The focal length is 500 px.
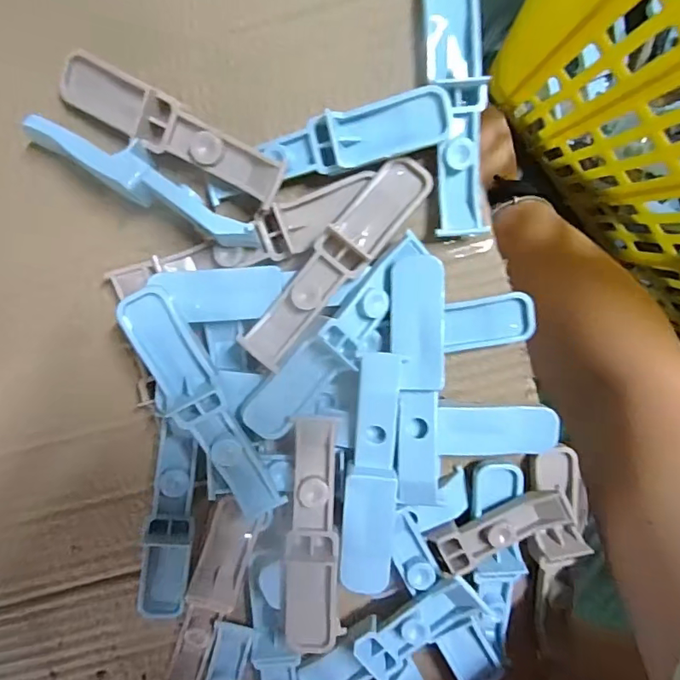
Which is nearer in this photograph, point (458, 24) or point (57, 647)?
point (458, 24)

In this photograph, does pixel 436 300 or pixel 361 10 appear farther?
pixel 361 10

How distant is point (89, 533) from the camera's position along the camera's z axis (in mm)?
231

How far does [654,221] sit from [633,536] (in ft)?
0.88

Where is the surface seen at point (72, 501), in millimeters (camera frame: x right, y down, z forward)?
(-123, 74, 228)

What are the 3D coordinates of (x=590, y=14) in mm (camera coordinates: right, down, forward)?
(145, -189, 288)

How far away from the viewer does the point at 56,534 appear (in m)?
0.23

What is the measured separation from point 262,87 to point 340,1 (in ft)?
0.17

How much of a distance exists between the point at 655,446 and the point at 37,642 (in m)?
0.30

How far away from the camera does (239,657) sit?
226 millimetres

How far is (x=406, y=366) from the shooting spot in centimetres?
19.2

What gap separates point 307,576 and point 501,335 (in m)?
0.13

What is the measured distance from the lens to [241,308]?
7.83 inches

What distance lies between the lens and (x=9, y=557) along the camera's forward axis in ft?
0.76

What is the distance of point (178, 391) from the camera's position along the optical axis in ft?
0.64

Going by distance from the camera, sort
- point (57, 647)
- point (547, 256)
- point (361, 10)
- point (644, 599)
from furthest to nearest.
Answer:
point (547, 256)
point (57, 647)
point (361, 10)
point (644, 599)

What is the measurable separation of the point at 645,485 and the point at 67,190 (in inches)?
10.75

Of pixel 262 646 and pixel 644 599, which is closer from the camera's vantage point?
pixel 644 599

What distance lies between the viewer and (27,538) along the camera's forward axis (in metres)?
0.23

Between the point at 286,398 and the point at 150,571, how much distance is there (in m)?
0.10

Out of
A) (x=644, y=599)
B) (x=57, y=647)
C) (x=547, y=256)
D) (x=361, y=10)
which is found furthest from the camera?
(x=547, y=256)

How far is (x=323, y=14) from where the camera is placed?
220 millimetres

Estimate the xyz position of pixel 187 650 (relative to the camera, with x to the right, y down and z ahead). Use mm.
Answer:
(-70, 142, 227)
